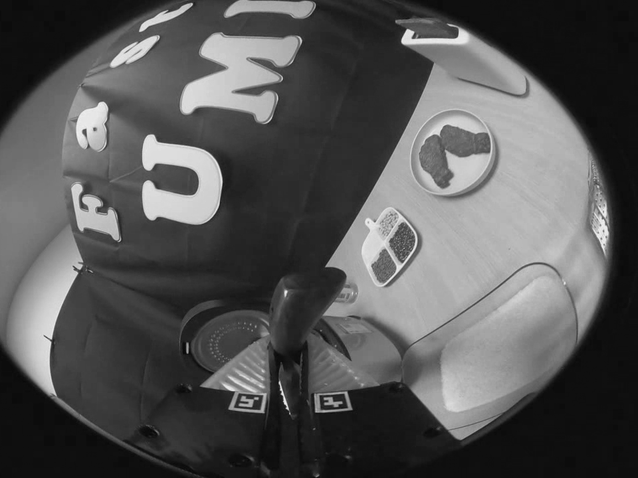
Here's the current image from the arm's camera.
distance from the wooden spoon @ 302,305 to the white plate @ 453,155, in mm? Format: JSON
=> {"value_mm": 429}
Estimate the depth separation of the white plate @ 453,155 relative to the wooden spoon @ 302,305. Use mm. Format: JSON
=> {"value_mm": 242}
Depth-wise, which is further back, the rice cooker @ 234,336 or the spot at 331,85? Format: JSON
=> {"value": "spot at 331,85"}
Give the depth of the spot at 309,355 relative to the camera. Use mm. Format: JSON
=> {"value_mm": 100}
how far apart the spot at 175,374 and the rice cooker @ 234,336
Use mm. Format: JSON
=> {"value_mm": 823}
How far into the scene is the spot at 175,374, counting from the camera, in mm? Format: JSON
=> {"value_mm": 659}
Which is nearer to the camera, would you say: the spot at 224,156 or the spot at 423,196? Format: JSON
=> {"value": "spot at 423,196"}
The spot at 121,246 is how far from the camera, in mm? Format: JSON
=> {"value_mm": 629}
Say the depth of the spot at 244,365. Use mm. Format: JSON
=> {"value_mm": 85}
